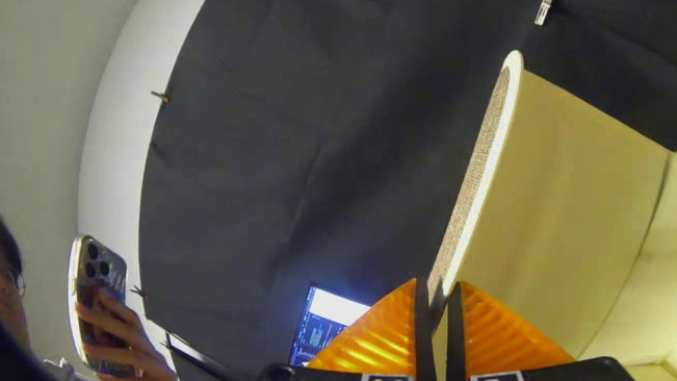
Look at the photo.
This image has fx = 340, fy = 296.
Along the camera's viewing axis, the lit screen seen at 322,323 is 0.896 m out.
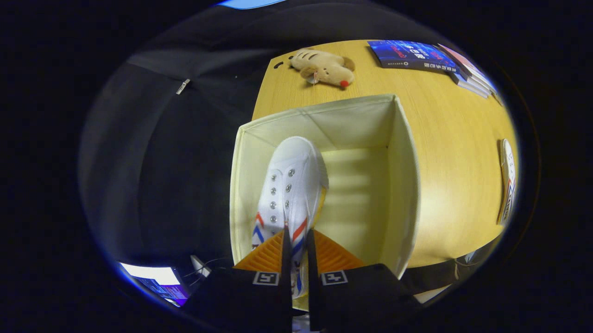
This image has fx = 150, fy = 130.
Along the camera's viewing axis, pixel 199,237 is 0.556 m out.
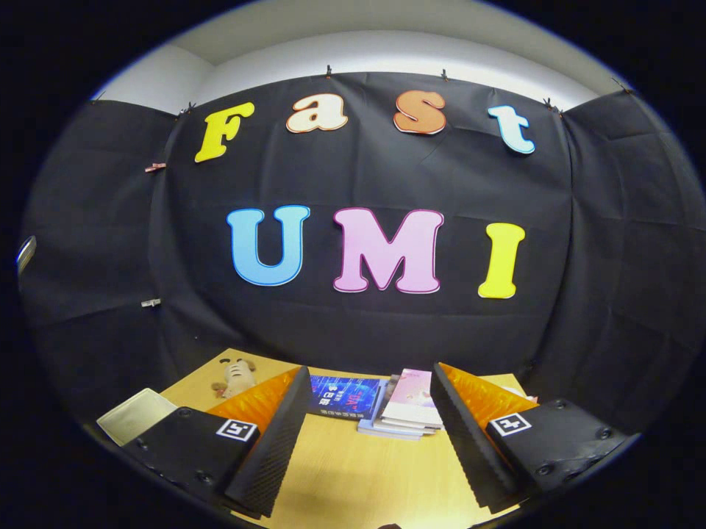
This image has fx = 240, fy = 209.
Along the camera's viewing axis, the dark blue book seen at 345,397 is 0.547 m out.
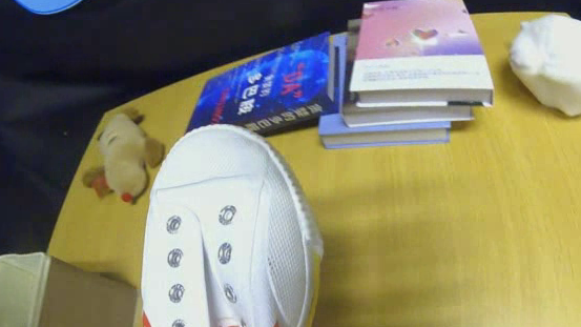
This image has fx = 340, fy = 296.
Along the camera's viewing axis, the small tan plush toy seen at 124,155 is 0.582 m out.
